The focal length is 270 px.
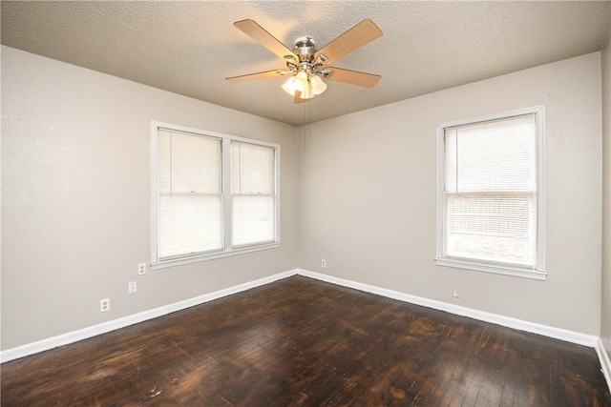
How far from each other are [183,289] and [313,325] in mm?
1741

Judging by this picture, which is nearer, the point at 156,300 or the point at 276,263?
the point at 156,300

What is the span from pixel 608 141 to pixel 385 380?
8.67 ft

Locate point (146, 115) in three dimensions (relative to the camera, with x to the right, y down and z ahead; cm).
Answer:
(-185, -102, 312)

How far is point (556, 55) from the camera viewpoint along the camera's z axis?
8.18 feet

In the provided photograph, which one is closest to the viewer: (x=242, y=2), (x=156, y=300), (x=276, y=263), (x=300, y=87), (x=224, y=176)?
(x=242, y=2)

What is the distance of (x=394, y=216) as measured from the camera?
372cm

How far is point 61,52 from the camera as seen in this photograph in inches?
94.7

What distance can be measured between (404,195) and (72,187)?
3.77 metres

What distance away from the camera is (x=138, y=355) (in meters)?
2.40

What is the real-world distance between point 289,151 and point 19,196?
11.3ft

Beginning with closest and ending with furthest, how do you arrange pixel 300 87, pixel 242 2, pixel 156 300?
pixel 242 2, pixel 300 87, pixel 156 300

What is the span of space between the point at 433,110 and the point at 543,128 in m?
1.12

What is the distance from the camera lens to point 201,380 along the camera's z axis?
2062 mm

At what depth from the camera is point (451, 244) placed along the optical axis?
328 cm

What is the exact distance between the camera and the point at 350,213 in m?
4.21

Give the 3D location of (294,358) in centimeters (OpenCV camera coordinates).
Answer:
(-10, 136, 233)

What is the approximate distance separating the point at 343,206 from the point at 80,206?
10.8 feet

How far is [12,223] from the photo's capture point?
7.65 ft

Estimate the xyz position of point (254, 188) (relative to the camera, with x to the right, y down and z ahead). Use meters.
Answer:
(-0.82, -0.25, 4.30)

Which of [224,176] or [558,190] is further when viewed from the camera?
[224,176]

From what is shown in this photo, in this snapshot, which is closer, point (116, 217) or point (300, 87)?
point (300, 87)

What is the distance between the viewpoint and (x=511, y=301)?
2859 mm
